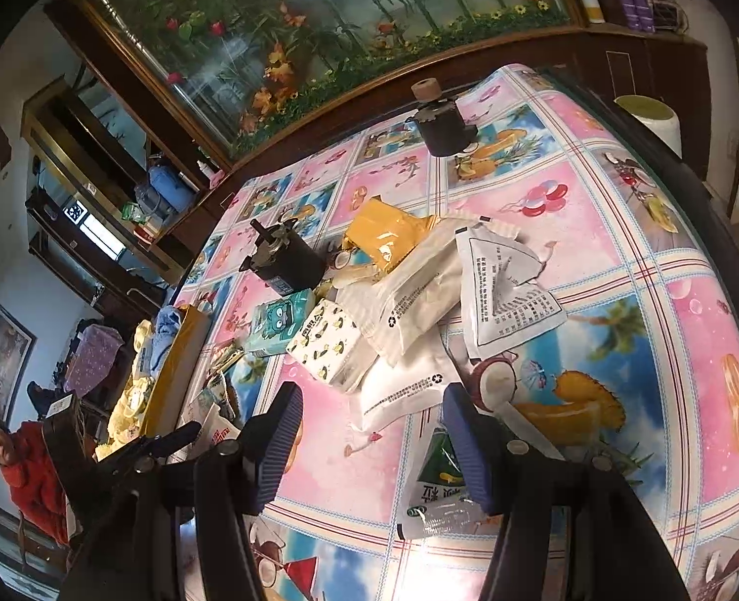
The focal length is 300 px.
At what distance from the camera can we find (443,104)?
0.990ft

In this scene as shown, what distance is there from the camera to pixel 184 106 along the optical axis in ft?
3.690

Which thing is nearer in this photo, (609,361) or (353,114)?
(609,361)

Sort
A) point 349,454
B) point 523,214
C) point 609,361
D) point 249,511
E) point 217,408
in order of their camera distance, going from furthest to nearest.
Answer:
point 217,408, point 523,214, point 349,454, point 609,361, point 249,511

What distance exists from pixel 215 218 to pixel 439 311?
1658 mm

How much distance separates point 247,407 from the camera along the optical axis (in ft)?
0.835

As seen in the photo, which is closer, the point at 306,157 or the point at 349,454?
the point at 349,454

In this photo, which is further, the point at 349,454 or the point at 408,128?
the point at 408,128

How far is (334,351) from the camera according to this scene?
197mm

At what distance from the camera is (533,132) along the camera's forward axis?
0.833ft

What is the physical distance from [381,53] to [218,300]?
1.146m

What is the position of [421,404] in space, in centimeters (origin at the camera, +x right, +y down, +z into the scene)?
(3.1, 6.2, 17.2)

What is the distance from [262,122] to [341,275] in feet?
4.387

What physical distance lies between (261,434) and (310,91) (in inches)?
56.01

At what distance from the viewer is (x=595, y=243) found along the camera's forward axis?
0.160 m

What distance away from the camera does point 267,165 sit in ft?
4.463

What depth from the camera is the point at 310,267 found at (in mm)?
294

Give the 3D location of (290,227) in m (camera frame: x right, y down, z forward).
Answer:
(-0.078, -0.072, 0.288)

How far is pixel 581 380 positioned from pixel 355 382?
5.48 inches

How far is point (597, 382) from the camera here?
0.403 feet

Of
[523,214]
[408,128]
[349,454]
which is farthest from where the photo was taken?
[408,128]

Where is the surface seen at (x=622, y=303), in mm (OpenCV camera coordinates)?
(146, 0, 131)

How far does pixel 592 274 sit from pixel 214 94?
165.1 cm
